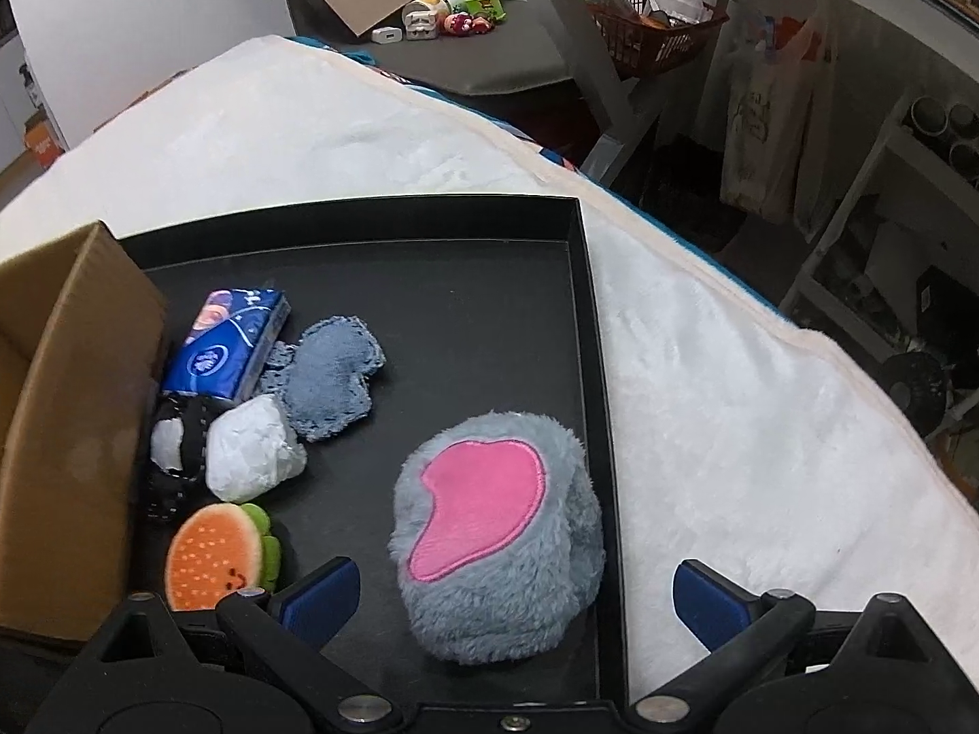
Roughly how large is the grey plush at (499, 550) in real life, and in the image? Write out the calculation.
Physical span ≈ 7.5 cm
Endpoints: (465, 420), (528, 656)
Apparent span = √((528 - 465)² + (656 - 420)²) = 244 px
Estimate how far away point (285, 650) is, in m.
0.073
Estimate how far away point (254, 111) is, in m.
0.364
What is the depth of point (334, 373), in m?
0.213
